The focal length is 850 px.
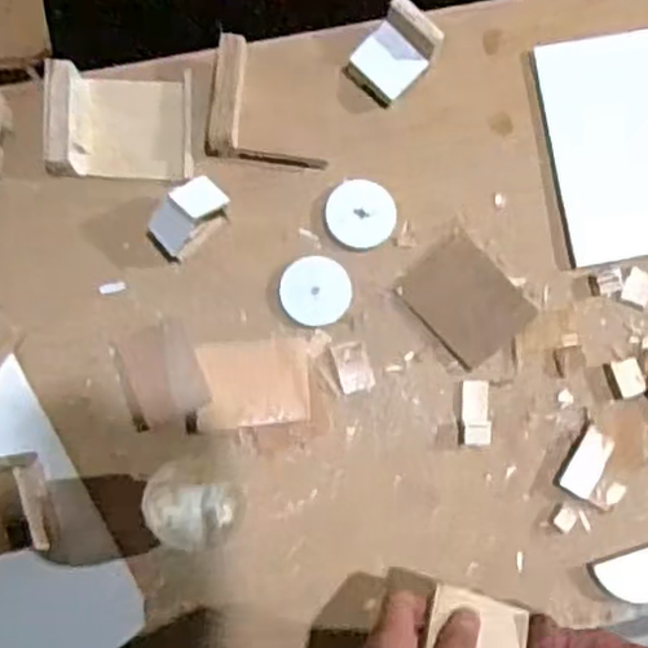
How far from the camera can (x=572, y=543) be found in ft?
2.118

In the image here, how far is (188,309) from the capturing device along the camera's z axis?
68.7cm

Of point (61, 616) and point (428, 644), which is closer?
point (428, 644)

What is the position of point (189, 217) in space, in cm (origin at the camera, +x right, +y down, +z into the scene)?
(-9.5, -7.5, 64.3)

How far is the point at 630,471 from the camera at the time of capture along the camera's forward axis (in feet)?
2.146

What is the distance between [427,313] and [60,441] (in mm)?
300

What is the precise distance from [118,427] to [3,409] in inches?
3.29

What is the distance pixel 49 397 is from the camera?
26.56 inches

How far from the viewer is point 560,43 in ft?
2.352

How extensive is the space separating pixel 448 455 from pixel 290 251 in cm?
20.7

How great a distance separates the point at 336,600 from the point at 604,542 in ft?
0.715

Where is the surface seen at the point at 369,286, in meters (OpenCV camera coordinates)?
(0.039, -0.029, 0.689)

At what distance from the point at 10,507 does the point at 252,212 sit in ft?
0.933

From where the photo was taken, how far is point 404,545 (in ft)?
2.142

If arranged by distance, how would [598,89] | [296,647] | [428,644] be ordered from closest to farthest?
[428,644]
[296,647]
[598,89]

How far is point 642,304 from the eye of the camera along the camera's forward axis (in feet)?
2.222

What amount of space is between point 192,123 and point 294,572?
36.5cm

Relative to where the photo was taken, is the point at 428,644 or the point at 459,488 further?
the point at 459,488

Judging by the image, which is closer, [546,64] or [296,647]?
[296,647]

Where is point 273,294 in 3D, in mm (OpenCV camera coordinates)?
(-37, -22, 689)

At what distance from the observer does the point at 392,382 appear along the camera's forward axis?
0.675 m

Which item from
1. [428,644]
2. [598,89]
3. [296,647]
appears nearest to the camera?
[428,644]

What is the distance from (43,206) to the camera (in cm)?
69.9
